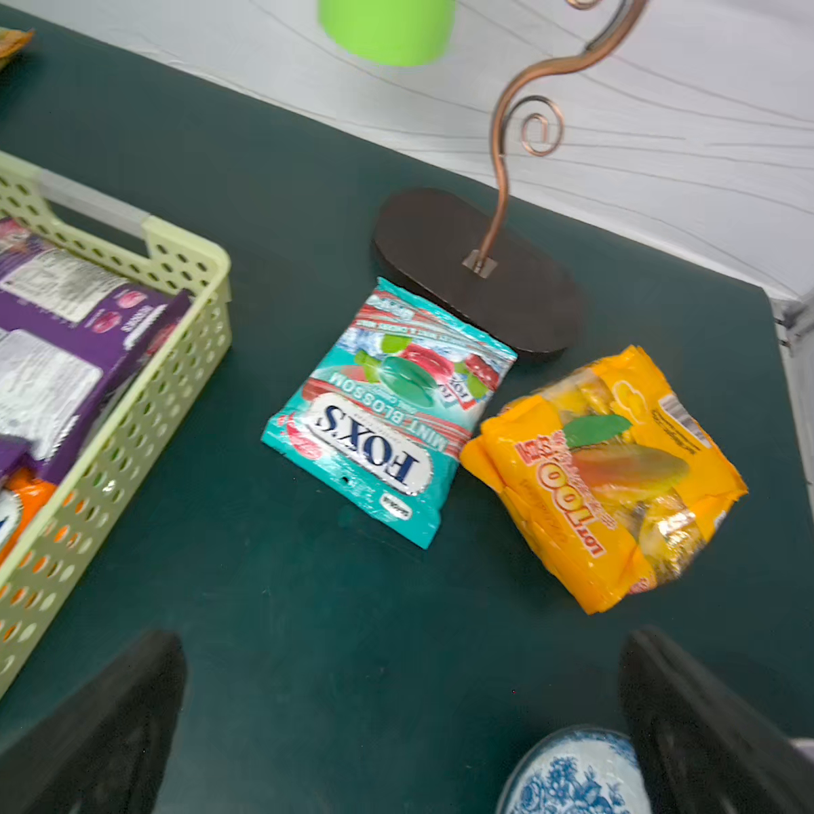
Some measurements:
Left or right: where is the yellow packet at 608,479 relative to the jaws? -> right
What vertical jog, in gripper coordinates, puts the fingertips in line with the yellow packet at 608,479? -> 105 millimeters down
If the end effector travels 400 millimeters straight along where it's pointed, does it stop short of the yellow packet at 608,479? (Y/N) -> N
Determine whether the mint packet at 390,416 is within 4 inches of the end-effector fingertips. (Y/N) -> N
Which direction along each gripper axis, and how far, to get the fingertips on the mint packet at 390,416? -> 6 millimeters left, 80 millimeters down, 242 millimeters forward
